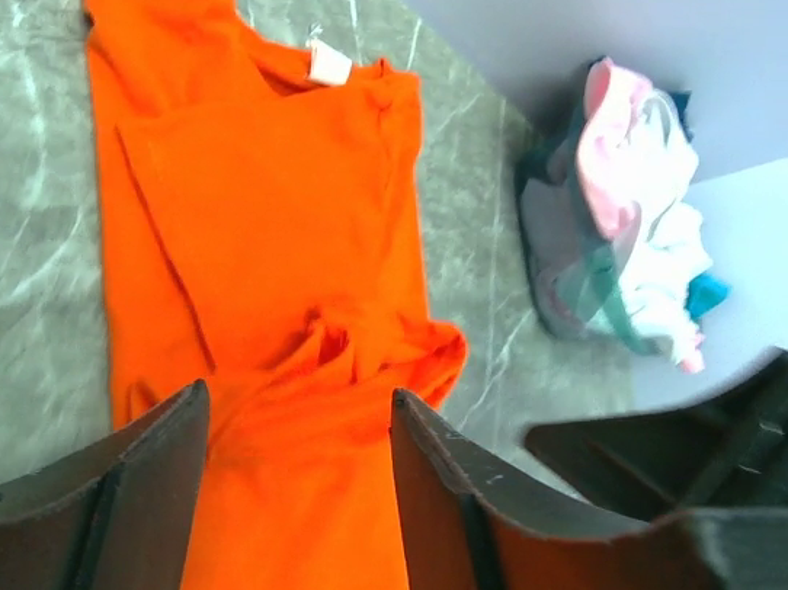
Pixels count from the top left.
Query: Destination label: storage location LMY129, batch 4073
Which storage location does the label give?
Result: LMY129
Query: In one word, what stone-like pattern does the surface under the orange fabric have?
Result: Marbled
Query: Sighting down the gripper, is the small pale label at [330, 67] within 1.4 centimetres of that line?
Result: no
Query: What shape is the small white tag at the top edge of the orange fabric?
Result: Roughly rectangular
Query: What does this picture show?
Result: A bright orange piece of fabric lies on a grey veined surface below dark gripper fingers, with a see-through bin of crumpled pink and white cloth nearby.
Query: how far do the fingers have to go forward to get to the small pale label at [330, 67]
Result: 23.5 centimetres
